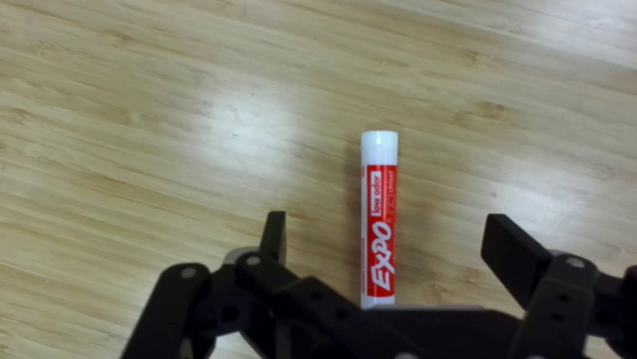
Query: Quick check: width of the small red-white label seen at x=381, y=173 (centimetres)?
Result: 1.4 cm
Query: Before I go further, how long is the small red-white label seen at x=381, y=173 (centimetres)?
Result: 6.4 cm
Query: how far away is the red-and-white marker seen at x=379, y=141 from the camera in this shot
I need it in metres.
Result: 0.173 m
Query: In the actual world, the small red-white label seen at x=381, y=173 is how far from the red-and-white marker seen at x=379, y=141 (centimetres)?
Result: 1.5 cm
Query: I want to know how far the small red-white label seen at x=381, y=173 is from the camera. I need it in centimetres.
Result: 17.3 cm
